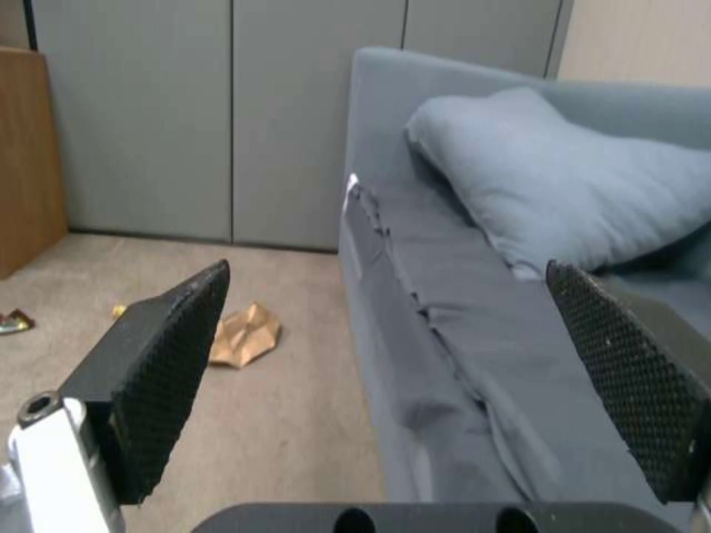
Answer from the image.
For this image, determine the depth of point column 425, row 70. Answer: roughly 110.9 cm
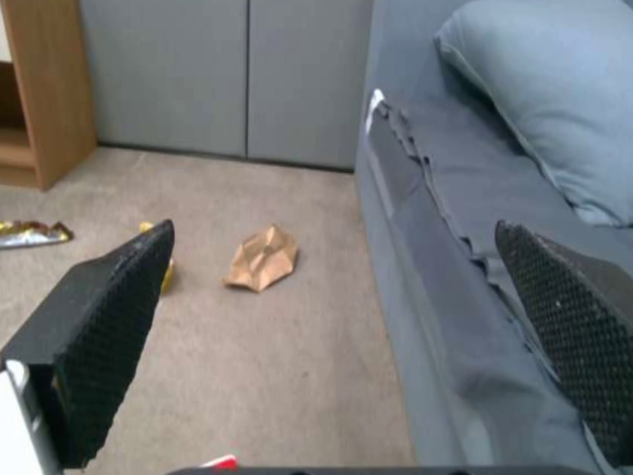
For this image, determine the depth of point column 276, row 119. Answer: roughly 131.3 cm
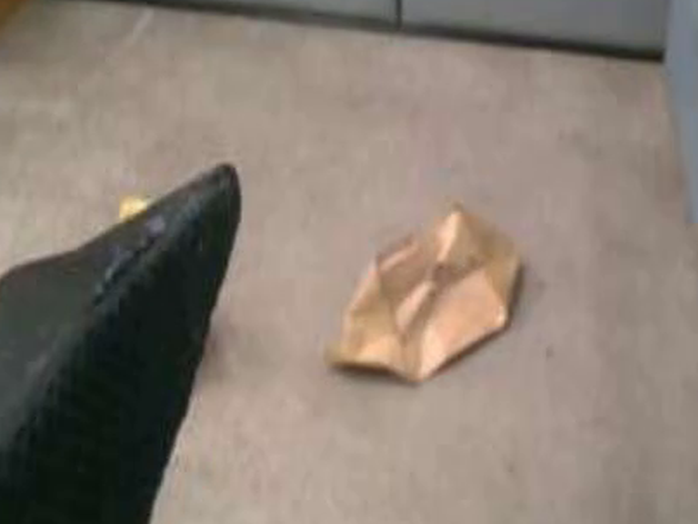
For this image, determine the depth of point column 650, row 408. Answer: roughly 73.8 cm
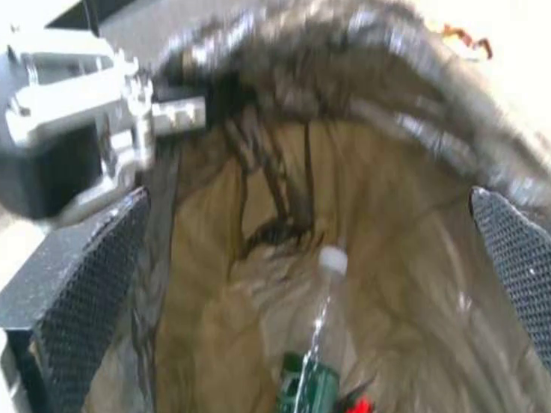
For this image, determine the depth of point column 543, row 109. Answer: roughly 72.7 cm
